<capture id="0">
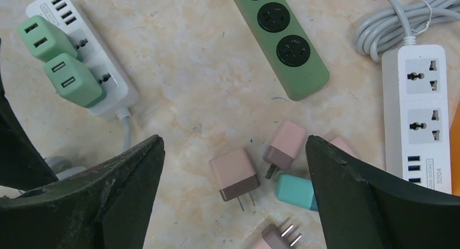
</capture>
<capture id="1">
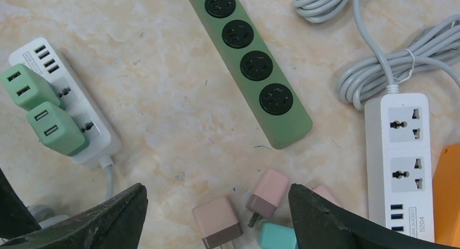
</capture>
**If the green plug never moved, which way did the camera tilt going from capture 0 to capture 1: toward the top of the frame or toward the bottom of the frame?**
toward the top of the frame

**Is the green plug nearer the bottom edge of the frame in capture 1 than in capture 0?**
yes

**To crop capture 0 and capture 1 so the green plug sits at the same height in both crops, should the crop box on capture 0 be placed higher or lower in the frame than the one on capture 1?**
higher

